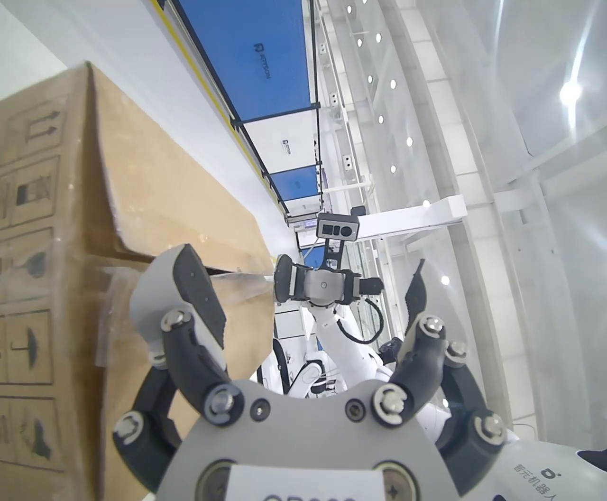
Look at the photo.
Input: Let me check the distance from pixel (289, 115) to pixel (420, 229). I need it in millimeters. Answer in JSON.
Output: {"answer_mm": 4785}
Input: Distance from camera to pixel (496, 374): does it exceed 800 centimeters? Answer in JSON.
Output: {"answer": false}
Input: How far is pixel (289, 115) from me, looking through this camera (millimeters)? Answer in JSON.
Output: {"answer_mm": 2783}
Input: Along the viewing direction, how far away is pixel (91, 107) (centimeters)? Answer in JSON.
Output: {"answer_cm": 11.3}
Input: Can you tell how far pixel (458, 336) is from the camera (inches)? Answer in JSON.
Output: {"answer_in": 3.2}
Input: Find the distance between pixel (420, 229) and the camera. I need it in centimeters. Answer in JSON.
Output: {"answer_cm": 609.2}
